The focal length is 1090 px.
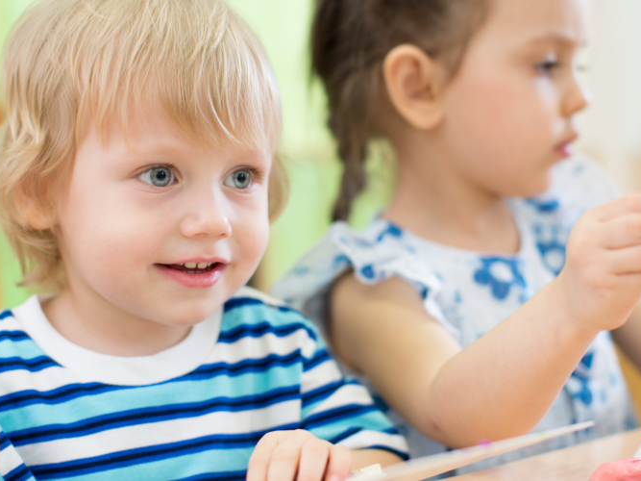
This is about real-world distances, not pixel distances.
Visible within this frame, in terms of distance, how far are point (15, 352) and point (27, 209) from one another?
0.29 ft

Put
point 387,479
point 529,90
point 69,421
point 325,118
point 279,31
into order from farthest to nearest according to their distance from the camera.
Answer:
point 279,31
point 325,118
point 529,90
point 69,421
point 387,479

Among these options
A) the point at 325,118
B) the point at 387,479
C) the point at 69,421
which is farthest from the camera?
the point at 325,118

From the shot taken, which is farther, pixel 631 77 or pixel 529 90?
pixel 631 77

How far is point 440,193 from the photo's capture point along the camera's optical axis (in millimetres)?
884

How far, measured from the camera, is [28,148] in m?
0.63

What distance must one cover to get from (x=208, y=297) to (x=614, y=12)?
1.72m

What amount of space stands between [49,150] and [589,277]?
314 millimetres

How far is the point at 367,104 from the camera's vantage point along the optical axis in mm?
896

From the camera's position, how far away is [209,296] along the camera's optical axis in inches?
25.2

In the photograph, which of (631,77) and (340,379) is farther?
(631,77)

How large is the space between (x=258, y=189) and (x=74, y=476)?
20 cm

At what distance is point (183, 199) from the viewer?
0.62m

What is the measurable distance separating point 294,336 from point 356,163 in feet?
0.77

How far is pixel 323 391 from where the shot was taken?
72cm

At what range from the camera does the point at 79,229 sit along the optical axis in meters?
0.63

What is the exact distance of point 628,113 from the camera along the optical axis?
2.20 metres

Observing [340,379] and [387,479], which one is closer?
[387,479]

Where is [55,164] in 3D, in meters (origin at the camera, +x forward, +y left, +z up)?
(0.63, 0.15, 0.04)

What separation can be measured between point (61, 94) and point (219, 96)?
3.6 inches

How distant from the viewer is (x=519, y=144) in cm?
82

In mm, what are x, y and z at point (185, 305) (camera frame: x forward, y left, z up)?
(636, 79, -38)

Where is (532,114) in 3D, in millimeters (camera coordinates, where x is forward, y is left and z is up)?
(808, -158, 93)
